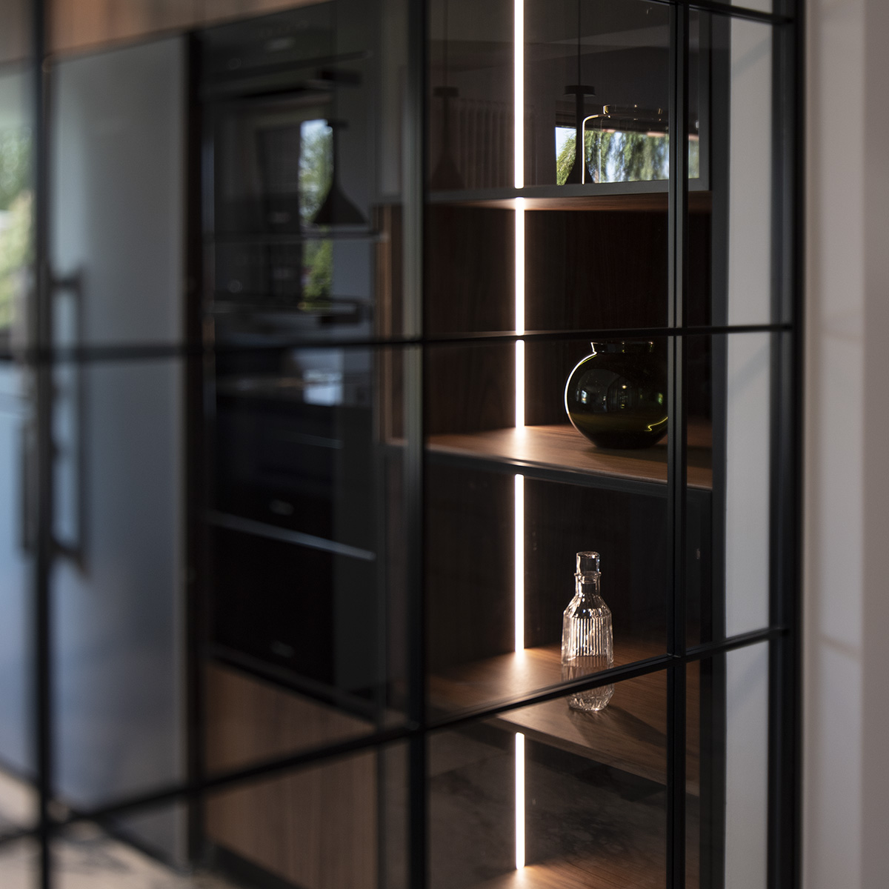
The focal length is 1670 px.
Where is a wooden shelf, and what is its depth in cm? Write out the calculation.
Pixel: (578, 453)
Opposite edges: (427, 441), (710, 463)
Span in pixels = √((710 − 427)² + (463 − 441)²) = 284 px
True span ≈ 49.8 cm
Depth = focal length × true span ÷ span in pixels = 1670 × 49.8 ÷ 284 = 292.8 cm
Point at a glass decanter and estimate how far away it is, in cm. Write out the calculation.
Pixel: (587, 636)
Opposite edges: (587, 552), (588, 710)
Span in pixels = √((588 − 587)² + (710 − 552)²) = 158 px
True span ≈ 28.3 cm
Depth = focal length × true span ÷ span in pixels = 1670 × 28.3 ÷ 158 = 299.1 cm
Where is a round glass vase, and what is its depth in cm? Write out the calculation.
Pixel: (618, 395)
Opposite edges: (615, 448), (622, 341)
Span in pixels = √((622 − 615)² + (448 − 341)²) = 107 px
True span ≈ 19.4 cm
Depth = focal length × true span ÷ span in pixels = 1670 × 19.4 ÷ 107 = 302.8 cm
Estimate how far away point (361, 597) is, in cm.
263.8
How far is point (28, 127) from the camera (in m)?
2.308
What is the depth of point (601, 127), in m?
2.946
